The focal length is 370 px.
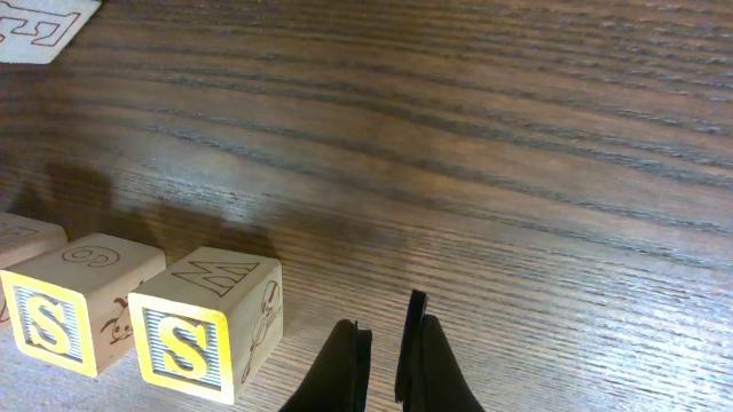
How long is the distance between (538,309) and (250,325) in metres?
0.081

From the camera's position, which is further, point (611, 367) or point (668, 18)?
point (611, 367)

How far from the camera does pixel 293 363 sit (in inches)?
5.19

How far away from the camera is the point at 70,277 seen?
10.8 cm

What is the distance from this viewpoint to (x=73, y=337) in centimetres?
10.9

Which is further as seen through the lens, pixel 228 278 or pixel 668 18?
pixel 228 278

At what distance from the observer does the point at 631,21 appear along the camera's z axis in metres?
0.081

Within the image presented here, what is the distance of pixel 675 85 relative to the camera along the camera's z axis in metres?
0.082

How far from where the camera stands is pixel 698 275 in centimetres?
9.2

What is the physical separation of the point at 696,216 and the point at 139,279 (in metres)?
0.158

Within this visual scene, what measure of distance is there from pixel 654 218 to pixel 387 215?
0.067 m

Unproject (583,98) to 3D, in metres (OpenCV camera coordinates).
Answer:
(0.052, -0.025, 0.087)

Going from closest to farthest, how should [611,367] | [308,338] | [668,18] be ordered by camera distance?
[668,18] < [611,367] < [308,338]

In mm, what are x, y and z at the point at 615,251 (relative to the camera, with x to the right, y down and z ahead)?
(65, 12, 95)

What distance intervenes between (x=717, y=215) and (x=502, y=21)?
6.9cm

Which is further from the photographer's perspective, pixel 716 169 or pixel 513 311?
pixel 513 311

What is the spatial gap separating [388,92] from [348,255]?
49 millimetres

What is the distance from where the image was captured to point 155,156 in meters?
0.121

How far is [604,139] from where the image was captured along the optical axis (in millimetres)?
88

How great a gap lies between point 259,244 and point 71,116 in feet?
0.255

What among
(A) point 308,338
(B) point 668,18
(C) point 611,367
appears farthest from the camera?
(A) point 308,338

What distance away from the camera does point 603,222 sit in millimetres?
94

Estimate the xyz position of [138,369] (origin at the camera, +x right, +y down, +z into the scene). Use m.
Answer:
(-0.094, 0.068, 0.153)
